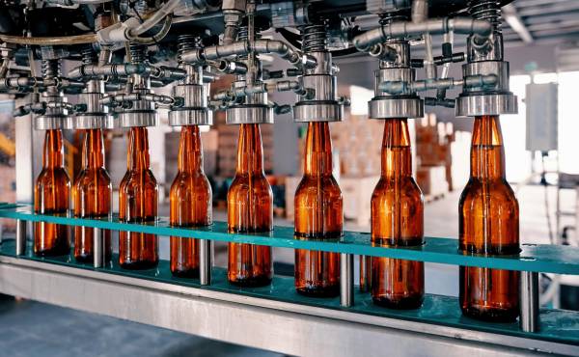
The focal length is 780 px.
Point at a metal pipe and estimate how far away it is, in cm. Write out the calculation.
Location: (422, 29)
Edges: (354, 38), (490, 23)
Apparent size = √((490 - 354)² + (38 - 23)²) = 137 px
Actual size ≈ 13.0 cm
Distance = focal length × actual size / apparent size = 780 × 13.0 / 137 = 74.0 cm
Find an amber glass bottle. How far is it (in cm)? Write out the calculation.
Location: (489, 228)
Edges: (485, 116), (489, 318)
Apparent size = √((489 - 485)² + (318 - 116)²) = 202 px
Actual size ≈ 21.4 cm
Distance = focal length × actual size / apparent size = 780 × 21.4 / 202 = 82.6 cm
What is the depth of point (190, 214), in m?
1.005
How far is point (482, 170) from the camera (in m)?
0.841
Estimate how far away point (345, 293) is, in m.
0.865
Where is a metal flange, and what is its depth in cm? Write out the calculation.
Location: (485, 104)
Edges: (456, 106), (517, 102)
Apparent size = √((517 - 456)² + (106 - 102)²) = 61 px
Actual size ≈ 6.1 cm
Distance = focal length × actual size / apparent size = 780 × 6.1 / 61 = 78.0 cm
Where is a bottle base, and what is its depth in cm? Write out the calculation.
Location: (491, 314)
Edges: (462, 312), (517, 316)
Apparent size = √((517 - 462)² + (316 - 312)²) = 55 px
Actual size ≈ 5.7 cm
Distance = focal length × actual size / apparent size = 780 × 5.7 / 55 = 80.8 cm
